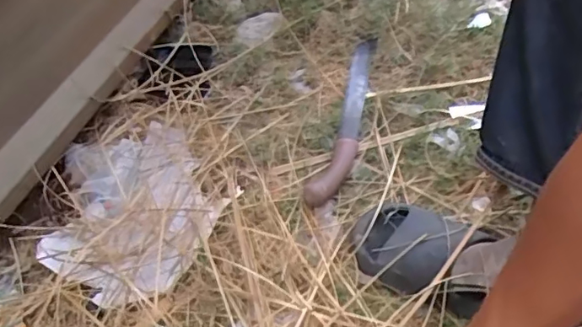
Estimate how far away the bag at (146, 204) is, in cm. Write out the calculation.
Edge pixels: (180, 129), (68, 279)
Physical span ~ 26.3 cm
Span in pixels = sqrt((180 - 68)**2 + (279 - 129)**2) = 187 px
Focal length ~ 540 px
Depth = focal length * physical span / span in pixels = 540 * 26.3 / 187 = 75.9 cm
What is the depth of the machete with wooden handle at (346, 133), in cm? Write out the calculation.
Edge pixels: (376, 38), (313, 207)
Physical span ~ 28.4 cm
Span in pixels = sqrt((376 - 313)**2 + (207 - 38)**2) = 180 px
Depth = focal length * physical span / span in pixels = 540 * 28.4 / 180 = 85.2 cm
